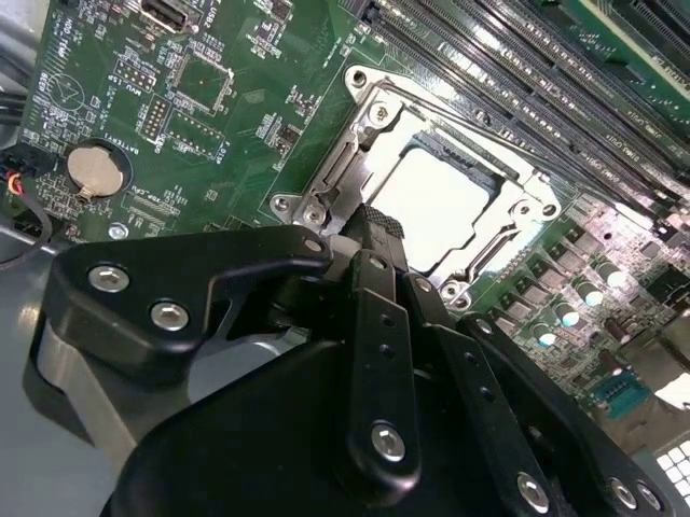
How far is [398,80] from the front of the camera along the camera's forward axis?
14.9 cm

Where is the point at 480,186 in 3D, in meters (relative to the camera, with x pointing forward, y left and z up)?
(0.163, -0.052, 0.026)

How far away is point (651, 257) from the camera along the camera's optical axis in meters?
0.191

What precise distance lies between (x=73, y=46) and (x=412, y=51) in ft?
0.377

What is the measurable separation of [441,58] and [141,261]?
0.387ft

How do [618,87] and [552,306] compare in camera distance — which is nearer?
[618,87]

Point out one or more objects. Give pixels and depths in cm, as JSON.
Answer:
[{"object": "cpu", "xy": [437, 206], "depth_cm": 16.6}]

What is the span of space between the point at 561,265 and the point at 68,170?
20.6 cm

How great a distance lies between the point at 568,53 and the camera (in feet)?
0.474

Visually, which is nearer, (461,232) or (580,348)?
(461,232)

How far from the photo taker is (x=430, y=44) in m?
0.142

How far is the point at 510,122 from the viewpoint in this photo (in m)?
0.156

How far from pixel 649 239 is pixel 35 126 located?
0.254 metres

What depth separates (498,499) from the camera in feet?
0.205

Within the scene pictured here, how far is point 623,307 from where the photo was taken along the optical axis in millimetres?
205

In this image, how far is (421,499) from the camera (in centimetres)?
6.5

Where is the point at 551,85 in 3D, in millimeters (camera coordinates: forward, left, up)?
(150, -74, 60)

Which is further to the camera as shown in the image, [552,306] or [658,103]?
[552,306]
